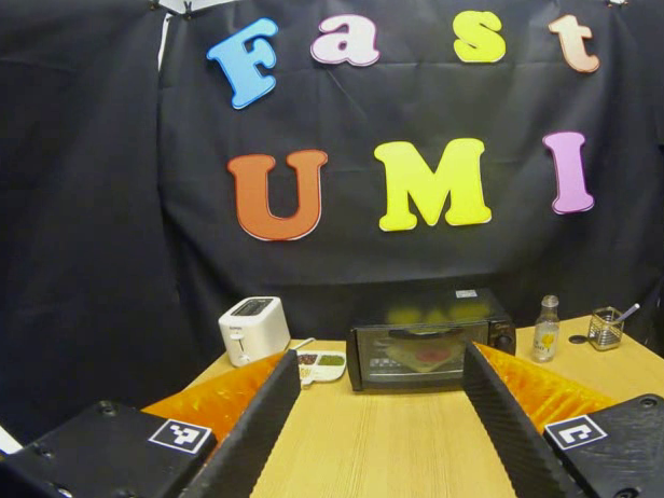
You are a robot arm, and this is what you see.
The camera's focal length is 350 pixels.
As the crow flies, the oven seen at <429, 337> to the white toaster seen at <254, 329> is 412 millimeters.
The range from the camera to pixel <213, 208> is 1039 millimeters.
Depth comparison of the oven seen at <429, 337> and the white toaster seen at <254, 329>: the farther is the white toaster.
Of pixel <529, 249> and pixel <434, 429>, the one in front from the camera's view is pixel <434, 429>.
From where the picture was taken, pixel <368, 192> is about 999 millimeters away.
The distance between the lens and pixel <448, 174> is 953 millimeters.
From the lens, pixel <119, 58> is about 761 millimeters away.
